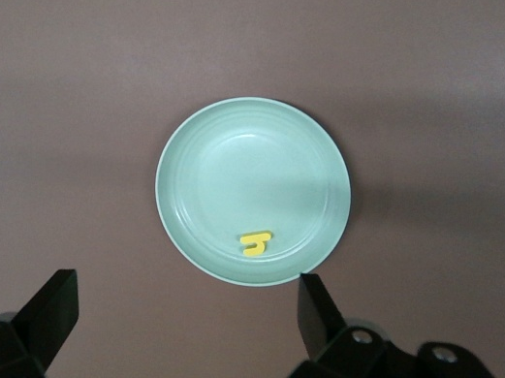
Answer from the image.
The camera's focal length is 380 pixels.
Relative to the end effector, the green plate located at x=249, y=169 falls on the right.
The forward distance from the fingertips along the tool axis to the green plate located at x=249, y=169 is 24 centimeters.
